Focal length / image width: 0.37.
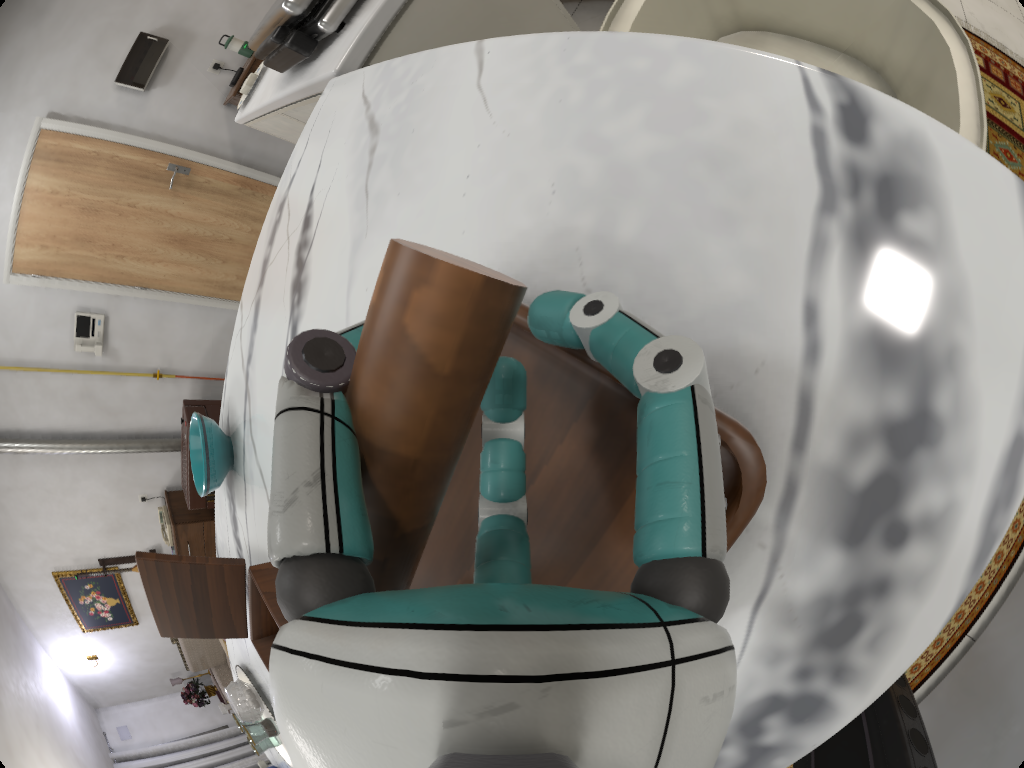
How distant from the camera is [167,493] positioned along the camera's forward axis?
206.9 centimetres

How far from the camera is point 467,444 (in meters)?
0.179

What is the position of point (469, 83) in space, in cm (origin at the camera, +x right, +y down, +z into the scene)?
(-3.0, -21.1, 21.1)

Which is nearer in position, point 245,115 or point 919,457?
point 919,457

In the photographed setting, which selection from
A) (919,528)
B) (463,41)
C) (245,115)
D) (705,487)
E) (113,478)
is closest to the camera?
(705,487)

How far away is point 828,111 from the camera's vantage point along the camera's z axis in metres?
0.096

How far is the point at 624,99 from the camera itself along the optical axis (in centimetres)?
15.1

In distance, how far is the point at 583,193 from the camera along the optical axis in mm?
164

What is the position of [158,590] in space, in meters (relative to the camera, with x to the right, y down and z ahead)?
(-0.359, 0.210, 0.229)

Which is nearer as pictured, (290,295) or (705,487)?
(705,487)

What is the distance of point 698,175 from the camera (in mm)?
134

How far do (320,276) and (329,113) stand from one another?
9.13 inches

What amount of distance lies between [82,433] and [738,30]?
3447mm

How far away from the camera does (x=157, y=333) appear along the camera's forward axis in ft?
5.521

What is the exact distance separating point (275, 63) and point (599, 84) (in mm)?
712

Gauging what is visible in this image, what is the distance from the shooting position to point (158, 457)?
196.1cm

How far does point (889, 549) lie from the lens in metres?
0.086

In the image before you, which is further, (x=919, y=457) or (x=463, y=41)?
(x=463, y=41)

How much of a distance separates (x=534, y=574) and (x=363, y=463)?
0.121 metres

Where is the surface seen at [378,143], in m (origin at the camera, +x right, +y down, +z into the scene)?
(-0.112, -0.201, 0.263)

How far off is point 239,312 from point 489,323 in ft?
1.766

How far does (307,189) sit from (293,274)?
0.326ft

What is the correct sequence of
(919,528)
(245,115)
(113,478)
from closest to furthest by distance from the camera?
(919,528), (245,115), (113,478)
